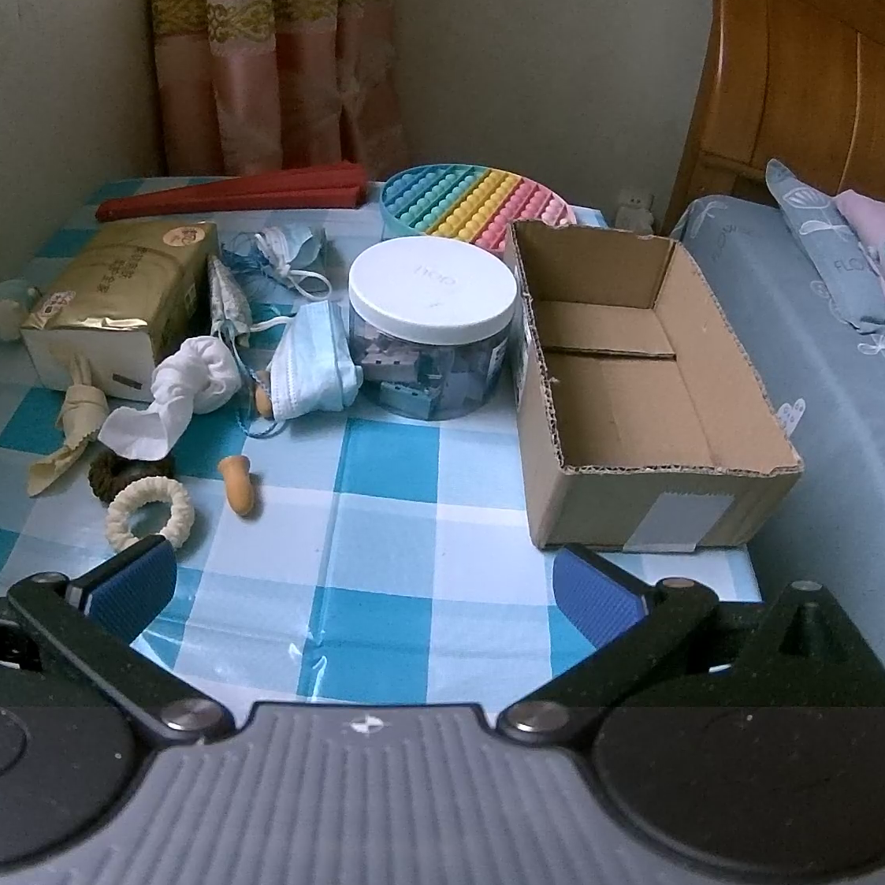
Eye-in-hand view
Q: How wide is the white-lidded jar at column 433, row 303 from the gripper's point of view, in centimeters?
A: 9.0cm
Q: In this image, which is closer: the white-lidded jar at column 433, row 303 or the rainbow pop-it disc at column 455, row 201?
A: The white-lidded jar
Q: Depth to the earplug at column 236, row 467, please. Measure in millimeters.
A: 302mm
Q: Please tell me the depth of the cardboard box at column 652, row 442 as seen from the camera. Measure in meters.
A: 0.336m
